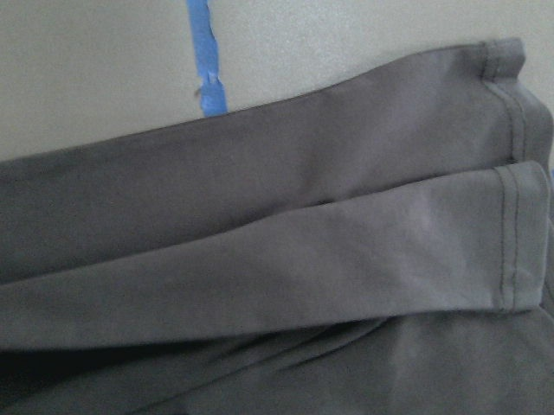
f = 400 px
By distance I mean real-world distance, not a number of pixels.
Pixel (242, 310) and pixel (531, 309) are 5.1 inches apart.
The z-distance from the camera to pixel (462, 351) is 6.7 inches.
The nearer to the camera, of pixel (145, 217) and pixel (531, 309), is pixel (145, 217).
The depth of pixel (325, 152) is 6.7 inches.
Pixel (242, 310) sits 5.9 inches from the camera.
The distance between the lens and pixel (174, 400) is 5.8 inches.
Pixel (121, 246) is at a depth of 6.0 inches.
The straight-line distance between pixel (121, 246) and pixel (325, 152) is 3.5 inches.
